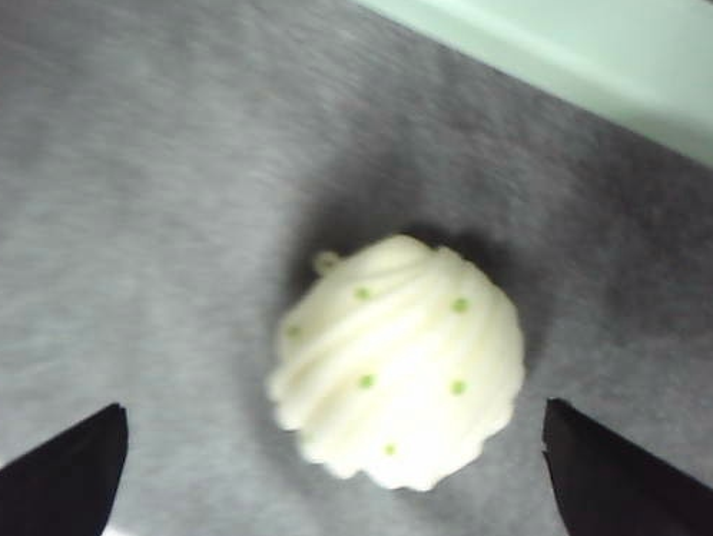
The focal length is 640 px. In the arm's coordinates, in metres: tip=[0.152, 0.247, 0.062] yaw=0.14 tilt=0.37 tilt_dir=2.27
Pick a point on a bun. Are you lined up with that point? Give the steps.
Bun: pixel (400, 359)
Spot straight below the gripper: (353, 404)
Offset right in the image: about 0.009 m
Offset up in the image: about 0.010 m
Image right, in the arm's axes = (cos(yaw), sin(yaw)) = (cos(0.14), sin(0.14)) = (0.990, 0.140)
Image up, in the arm's axes = (-sin(yaw), cos(yaw)) = (-0.140, 0.990)
Move = offset right * image right + offset up * image up = 0.009 * (0.990, 0.140) + 0.010 * (-0.140, 0.990) = (0.008, 0.011) m
New position = tip + move = (0.152, 0.247) + (0.008, 0.011) = (0.160, 0.258) m
Length of the move = sqrt(0.008^2 + 0.011^2) = 0.014 m
Lined up (within 0.02 m)? 0.014 < 0.02, so yes
